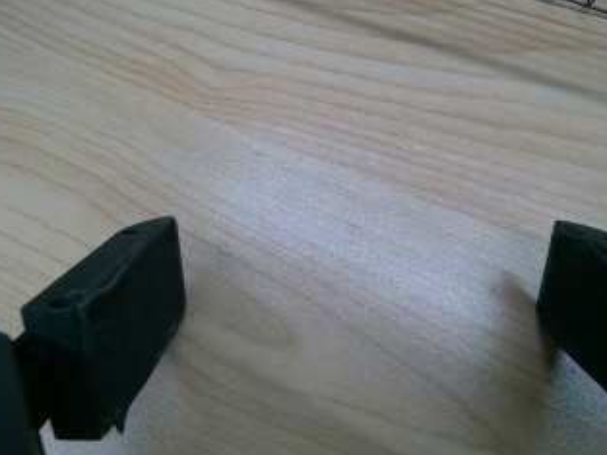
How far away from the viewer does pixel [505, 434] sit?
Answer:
about 8.6 centimeters
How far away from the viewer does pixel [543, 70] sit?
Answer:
about 13.0 centimeters
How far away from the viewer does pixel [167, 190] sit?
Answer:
about 11.6 centimeters
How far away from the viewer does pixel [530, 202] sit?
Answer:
about 10.9 centimeters
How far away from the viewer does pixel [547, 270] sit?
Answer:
about 8.3 centimeters
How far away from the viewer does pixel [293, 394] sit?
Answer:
about 9.1 centimeters
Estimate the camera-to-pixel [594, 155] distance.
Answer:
about 11.5 centimeters
